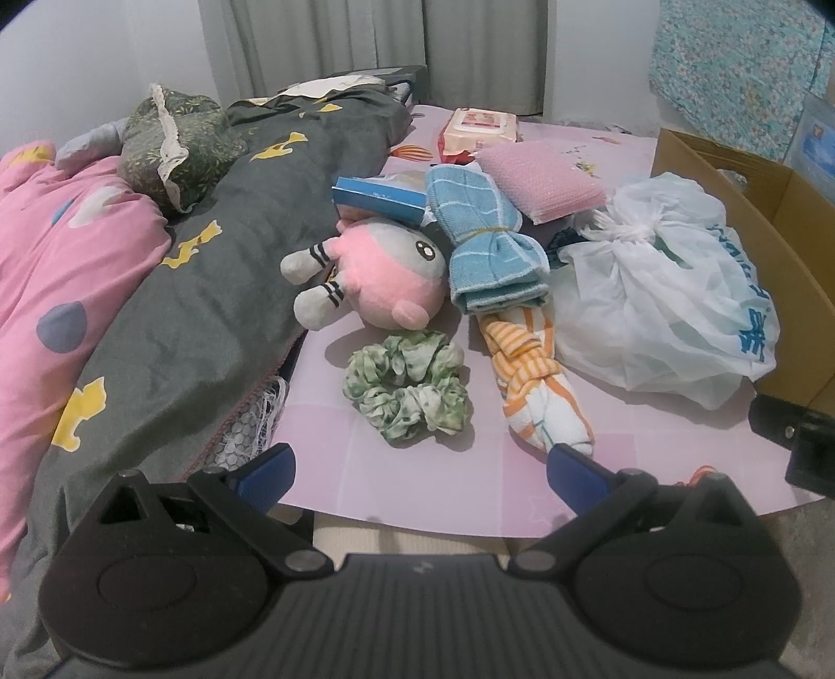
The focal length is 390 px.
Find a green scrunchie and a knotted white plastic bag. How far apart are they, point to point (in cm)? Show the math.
Green scrunchie: at (406, 385), depth: about 26.4 cm
Knotted white plastic bag: at (663, 297), depth: about 21.6 cm
Gap across the image: about 17.8 cm
Depth gap = 26.4 - 21.6 = 4.8 cm
Total distance = sqrt(gap across the image^2 + depth gap^2) = sqrt(17.8^2 + 4.8^2) = 18.4 cm
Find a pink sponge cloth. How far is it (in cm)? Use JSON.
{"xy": [543, 177], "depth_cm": 30.1}
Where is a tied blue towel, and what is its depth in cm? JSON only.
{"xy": [490, 250], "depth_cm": 26.4}
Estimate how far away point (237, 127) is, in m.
0.73
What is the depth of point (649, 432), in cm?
24.6
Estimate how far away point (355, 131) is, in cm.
49.2
